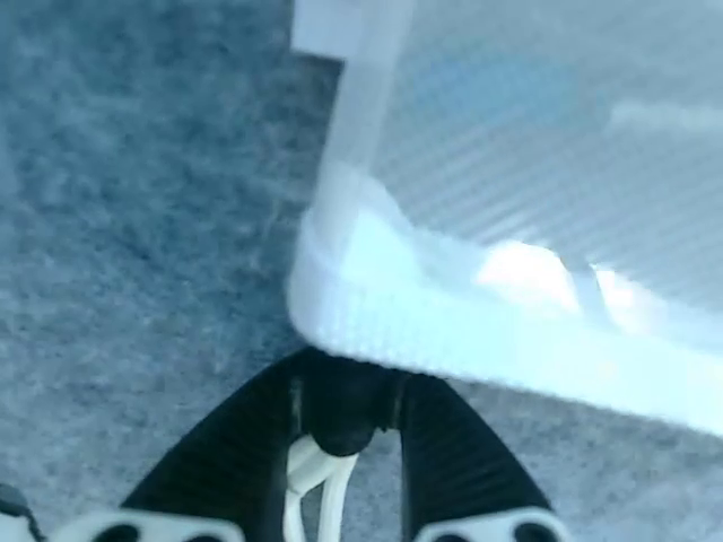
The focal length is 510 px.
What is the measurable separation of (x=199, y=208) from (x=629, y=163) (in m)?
0.079

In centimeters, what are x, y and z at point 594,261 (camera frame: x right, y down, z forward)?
(4.4, -0.2, 10.2)

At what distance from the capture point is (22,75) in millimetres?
84

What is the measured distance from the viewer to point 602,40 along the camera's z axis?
3.22 inches

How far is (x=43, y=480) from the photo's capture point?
13.5 centimetres

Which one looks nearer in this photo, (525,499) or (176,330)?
(525,499)

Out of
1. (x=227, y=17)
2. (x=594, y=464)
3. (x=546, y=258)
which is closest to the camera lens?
(x=227, y=17)

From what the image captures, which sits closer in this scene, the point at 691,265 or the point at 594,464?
the point at 691,265

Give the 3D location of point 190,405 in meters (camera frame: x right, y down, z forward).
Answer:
(-0.044, 0.032, 0.122)

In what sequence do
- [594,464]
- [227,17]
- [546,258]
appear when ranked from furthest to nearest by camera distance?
[594,464]
[546,258]
[227,17]

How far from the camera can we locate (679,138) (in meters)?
0.090

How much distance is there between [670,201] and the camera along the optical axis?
0.096 metres

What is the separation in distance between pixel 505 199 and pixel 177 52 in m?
0.061

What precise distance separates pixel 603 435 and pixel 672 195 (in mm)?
66

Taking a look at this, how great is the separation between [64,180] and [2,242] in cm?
2.0

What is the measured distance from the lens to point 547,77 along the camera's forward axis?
84 millimetres

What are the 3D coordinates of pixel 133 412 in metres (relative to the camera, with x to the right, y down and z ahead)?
(-0.058, 0.034, 0.123)

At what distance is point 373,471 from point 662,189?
95 millimetres

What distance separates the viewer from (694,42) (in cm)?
8.2

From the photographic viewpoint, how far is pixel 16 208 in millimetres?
96

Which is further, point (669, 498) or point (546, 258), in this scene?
point (669, 498)

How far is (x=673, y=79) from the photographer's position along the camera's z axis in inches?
3.34

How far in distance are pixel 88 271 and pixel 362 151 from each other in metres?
0.061
